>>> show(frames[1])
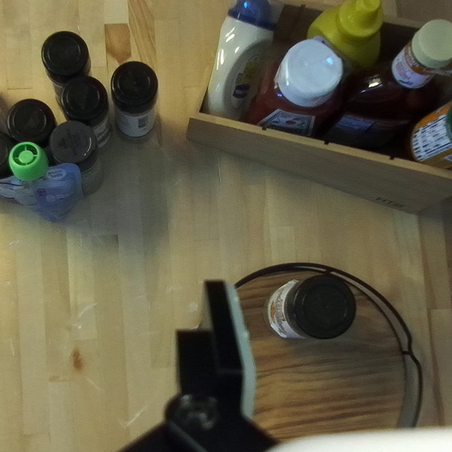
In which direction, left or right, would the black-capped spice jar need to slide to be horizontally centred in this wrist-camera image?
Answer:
right
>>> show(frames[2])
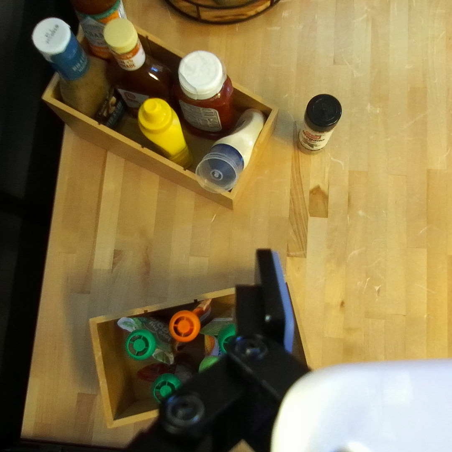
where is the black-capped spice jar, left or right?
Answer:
right
